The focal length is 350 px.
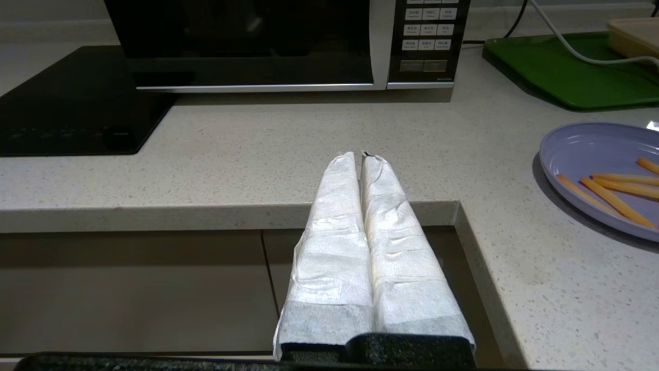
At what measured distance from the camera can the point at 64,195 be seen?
401 mm

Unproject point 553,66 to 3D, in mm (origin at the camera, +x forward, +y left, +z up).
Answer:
(604, -382, 203)

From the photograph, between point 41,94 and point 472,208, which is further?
point 41,94

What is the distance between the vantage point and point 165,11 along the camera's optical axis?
45.5cm

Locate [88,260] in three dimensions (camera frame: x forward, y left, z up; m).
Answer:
(0.434, 0.303, -0.094)

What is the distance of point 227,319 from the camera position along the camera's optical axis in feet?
1.762

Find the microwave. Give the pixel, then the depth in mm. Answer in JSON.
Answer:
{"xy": [279, 35], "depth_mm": 474}

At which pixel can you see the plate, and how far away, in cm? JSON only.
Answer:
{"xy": [589, 150], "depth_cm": 42.6}

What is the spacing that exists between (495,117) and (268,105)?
321 millimetres

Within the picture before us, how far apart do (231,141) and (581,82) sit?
544 mm

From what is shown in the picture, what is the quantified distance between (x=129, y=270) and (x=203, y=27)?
0.334 m

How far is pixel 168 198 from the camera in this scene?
387 mm

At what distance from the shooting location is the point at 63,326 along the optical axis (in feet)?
1.819

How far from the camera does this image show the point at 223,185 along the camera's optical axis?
1.320 feet

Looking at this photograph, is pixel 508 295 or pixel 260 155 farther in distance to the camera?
pixel 260 155

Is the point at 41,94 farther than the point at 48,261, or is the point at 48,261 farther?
the point at 41,94

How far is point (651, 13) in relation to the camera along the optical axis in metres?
0.799

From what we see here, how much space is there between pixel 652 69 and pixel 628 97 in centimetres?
12.4

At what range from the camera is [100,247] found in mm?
419
